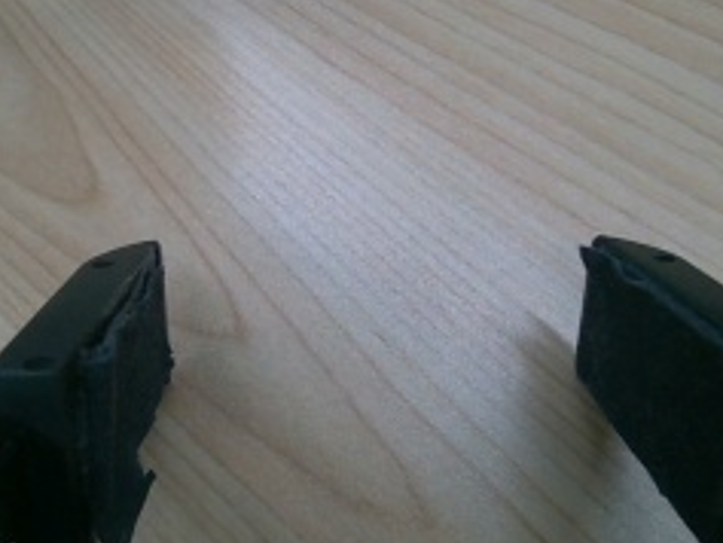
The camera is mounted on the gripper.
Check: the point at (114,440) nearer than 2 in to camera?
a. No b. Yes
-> a.
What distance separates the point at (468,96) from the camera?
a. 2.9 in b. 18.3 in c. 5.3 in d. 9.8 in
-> c.
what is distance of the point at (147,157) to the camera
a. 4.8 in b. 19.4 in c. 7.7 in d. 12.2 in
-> a.
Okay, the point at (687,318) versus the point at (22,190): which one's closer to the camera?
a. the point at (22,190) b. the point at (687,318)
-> b.
